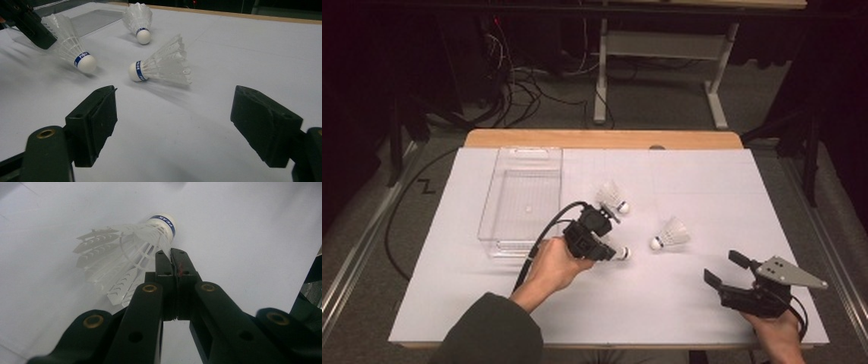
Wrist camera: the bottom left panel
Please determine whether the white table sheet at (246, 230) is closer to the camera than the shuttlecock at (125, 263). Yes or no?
No.

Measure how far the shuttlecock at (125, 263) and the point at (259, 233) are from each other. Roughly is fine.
16 centimetres.

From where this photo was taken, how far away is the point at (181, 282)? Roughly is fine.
9 centimetres.

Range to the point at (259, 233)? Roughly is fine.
19 centimetres.

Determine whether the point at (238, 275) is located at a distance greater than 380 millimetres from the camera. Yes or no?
No.

